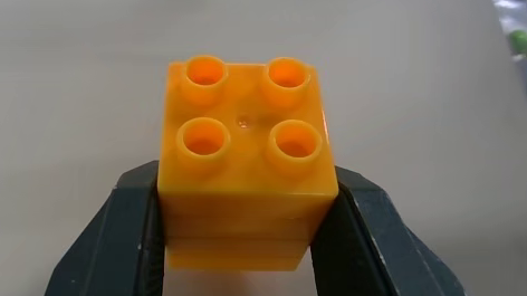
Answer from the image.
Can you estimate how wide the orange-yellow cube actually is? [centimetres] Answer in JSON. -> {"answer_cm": 3.2}
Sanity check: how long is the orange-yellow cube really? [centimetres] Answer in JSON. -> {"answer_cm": 4.5}
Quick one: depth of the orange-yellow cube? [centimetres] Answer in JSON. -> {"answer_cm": 7.7}
